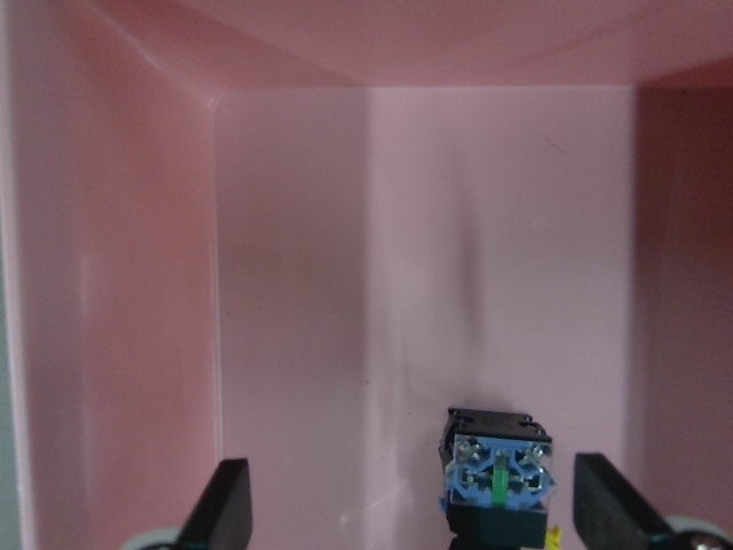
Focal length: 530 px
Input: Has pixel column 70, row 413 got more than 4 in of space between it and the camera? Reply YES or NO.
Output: YES.
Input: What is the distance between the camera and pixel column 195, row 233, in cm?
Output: Maybe 19.1 cm.
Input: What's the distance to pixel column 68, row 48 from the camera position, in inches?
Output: It's roughly 5.1 in from the lens.
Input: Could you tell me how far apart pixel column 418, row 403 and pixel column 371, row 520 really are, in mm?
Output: It comes to 51 mm.
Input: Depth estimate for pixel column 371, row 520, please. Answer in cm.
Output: Its depth is about 20.8 cm.
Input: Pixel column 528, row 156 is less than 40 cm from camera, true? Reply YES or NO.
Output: YES.
